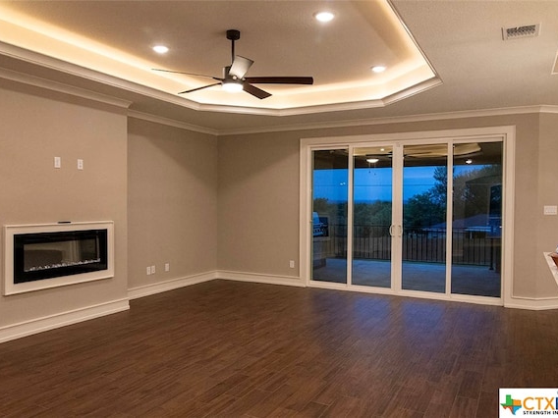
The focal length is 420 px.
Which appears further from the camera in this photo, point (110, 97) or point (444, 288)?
point (444, 288)

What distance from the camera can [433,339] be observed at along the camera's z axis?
14.5 feet

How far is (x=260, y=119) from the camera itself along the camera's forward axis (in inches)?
262

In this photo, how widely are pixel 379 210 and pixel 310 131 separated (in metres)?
1.71

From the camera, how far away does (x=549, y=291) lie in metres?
5.72

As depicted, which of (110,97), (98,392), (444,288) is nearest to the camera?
(98,392)

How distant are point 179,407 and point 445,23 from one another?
3326mm

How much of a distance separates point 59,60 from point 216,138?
3.80m

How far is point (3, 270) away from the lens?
415 centimetres

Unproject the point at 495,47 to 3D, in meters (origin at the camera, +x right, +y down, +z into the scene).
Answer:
(1.81, -1.35, 3.57)

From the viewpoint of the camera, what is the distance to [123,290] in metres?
5.48

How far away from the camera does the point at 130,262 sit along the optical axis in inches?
235

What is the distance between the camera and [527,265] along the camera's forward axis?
5735 millimetres

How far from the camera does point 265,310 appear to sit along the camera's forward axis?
550cm

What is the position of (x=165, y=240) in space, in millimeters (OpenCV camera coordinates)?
(-1787, 503, 6624)

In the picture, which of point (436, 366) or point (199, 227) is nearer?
point (436, 366)

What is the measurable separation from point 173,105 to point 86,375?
3.56 meters

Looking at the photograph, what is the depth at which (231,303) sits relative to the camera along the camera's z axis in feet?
19.2

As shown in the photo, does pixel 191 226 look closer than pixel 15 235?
No

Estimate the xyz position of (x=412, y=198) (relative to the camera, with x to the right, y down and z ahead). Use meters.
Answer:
(2.01, -0.16, 6.42)

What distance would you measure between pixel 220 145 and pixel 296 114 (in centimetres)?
197

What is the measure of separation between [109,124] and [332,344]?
375 cm

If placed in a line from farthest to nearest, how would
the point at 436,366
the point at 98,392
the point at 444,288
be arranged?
the point at 444,288, the point at 436,366, the point at 98,392
